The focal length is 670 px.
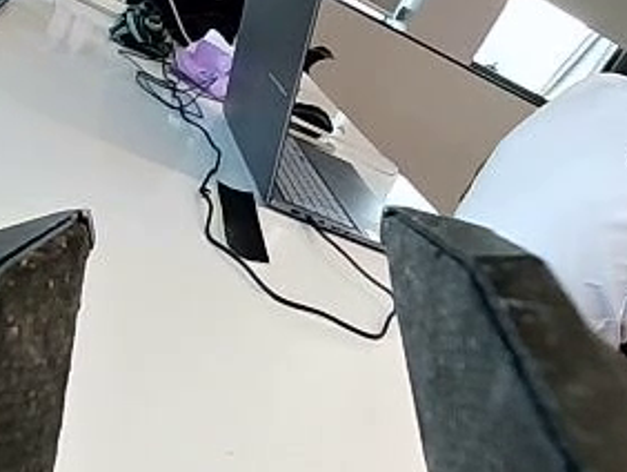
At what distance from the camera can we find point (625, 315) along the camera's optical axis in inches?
40.27

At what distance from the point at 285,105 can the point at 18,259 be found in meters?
0.668

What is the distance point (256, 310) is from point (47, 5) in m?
0.763

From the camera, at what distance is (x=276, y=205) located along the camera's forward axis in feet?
2.487

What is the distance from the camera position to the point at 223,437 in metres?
0.385

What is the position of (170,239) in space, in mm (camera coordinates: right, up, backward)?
(-121, -3, -558)

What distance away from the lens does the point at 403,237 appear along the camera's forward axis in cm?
9.7

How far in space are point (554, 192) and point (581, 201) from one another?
40 millimetres

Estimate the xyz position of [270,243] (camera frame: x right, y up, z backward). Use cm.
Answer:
(-4.3, -0.7, -66.3)

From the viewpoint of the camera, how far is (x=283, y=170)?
87.6 centimetres

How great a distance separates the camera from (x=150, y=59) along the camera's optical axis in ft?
3.495

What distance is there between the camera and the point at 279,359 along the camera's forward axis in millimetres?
492

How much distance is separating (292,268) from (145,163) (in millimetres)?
185

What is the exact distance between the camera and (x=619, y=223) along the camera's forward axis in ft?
3.218

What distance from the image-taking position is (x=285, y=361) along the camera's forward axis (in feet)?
1.619

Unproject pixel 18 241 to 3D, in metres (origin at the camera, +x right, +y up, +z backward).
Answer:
(-0.036, -0.001, -0.079)

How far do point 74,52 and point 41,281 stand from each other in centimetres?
88.9
